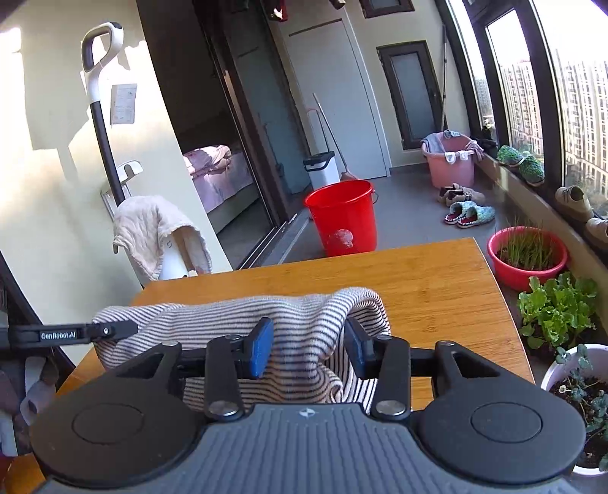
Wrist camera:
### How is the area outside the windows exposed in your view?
Very bright, partly washed out

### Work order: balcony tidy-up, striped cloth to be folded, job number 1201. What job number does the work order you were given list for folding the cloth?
The work order lists job number 1201.

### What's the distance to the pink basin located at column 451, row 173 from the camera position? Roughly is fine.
Approx. 1.7 m.

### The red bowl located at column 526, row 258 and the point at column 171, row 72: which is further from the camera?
The point at column 171, row 72.

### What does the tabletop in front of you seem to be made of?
Wood

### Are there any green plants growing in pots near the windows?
Yes, there are green plants in pots near the windows.

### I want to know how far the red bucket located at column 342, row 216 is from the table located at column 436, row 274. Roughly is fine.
Approx. 0.9 m.

